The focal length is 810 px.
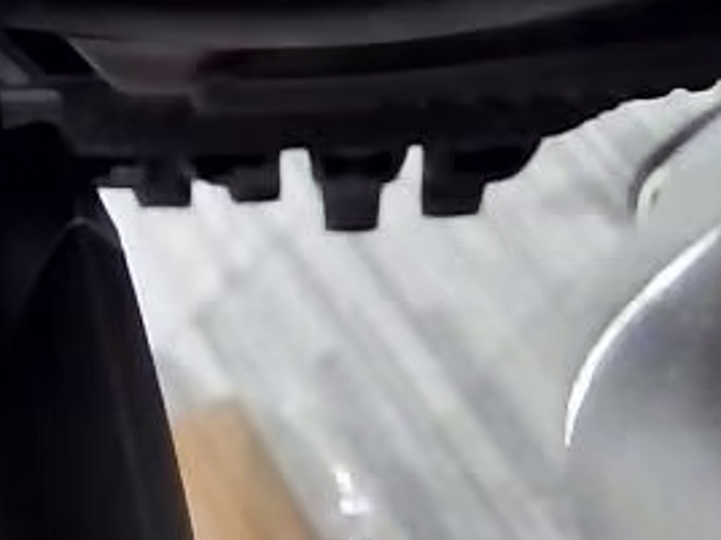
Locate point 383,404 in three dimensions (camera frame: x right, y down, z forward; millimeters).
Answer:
(19, 118, 723)

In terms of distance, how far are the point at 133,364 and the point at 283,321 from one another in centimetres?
67.3

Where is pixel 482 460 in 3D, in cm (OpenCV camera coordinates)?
(9.8, 15.7, 69.8)

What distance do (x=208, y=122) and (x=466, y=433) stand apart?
650 millimetres

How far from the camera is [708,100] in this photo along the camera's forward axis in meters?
0.566

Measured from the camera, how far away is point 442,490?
0.715 m

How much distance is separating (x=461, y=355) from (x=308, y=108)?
0.625 meters

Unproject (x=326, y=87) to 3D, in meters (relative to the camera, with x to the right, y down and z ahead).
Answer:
(-0.003, -0.016, 0.072)

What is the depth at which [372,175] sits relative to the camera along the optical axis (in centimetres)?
9.6

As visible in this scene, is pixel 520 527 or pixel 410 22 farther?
pixel 520 527

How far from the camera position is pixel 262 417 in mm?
768

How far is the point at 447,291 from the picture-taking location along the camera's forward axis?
26.98 inches

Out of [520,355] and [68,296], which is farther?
[520,355]

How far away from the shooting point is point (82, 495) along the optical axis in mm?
63

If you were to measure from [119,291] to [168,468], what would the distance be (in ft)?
0.066

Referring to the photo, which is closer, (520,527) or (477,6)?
(477,6)

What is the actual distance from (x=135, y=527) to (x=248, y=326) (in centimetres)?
69.3

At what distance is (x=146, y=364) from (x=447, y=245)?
0.607m

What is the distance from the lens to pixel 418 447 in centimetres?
71.7

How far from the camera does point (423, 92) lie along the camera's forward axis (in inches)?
2.98

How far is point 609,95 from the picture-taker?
0.081 m
